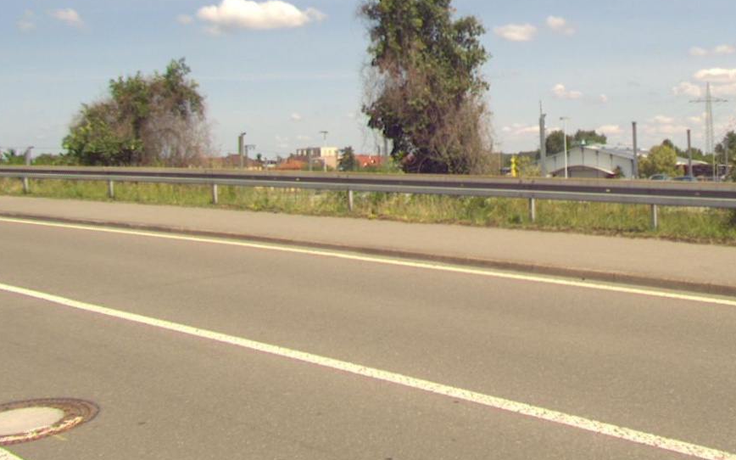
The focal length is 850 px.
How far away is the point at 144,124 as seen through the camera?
26261 mm

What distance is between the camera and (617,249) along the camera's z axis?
32.2 ft

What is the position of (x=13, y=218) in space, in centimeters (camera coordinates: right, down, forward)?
(-681, -28, 1776)

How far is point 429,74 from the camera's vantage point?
56.3 ft

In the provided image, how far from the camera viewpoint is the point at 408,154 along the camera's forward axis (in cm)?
1804

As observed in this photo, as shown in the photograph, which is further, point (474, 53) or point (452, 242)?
point (474, 53)

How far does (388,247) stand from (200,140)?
56.3 ft

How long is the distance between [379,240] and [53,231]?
664 centimetres

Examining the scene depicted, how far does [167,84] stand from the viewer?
86.9 ft

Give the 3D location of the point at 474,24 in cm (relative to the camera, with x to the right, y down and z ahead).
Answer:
(220, -413, 1709)

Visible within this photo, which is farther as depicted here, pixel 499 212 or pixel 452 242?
pixel 499 212

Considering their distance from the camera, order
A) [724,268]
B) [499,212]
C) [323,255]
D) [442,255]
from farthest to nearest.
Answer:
1. [499,212]
2. [323,255]
3. [442,255]
4. [724,268]

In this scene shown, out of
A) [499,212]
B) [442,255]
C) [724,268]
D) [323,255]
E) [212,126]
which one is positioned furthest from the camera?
[212,126]

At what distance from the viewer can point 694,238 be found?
10283 mm

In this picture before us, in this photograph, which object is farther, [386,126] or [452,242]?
[386,126]

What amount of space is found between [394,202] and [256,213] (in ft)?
9.28

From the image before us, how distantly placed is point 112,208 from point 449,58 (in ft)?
26.1

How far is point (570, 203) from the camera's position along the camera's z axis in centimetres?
1268

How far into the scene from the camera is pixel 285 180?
16.3 meters

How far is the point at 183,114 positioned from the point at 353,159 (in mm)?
12399

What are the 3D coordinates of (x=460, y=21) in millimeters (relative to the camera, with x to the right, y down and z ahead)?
(1918, -4212, 17267)

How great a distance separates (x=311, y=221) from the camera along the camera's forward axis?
14.6 metres

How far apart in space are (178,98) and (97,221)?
10.6m
